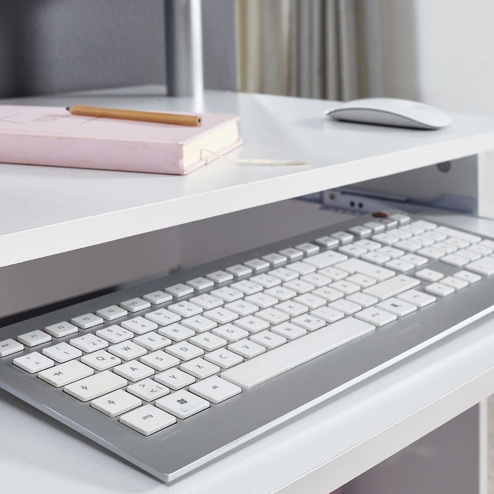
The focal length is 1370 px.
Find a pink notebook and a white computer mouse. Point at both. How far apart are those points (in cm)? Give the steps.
Pink notebook: at (67, 141), depth ~ 90.3 cm
White computer mouse: at (391, 113), depth ~ 106.7 cm
Gap in the image plane ~ 24.1 cm
Depth gap = 106.7 - 90.3 = 16.4 cm
Total distance = sqrt(gap in the image plane**2 + depth gap**2) = sqrt(24.1**2 + 16.4**2) = 29.2 cm
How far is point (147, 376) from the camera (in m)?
0.795
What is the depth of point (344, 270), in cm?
96.4
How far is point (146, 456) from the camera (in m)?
0.730
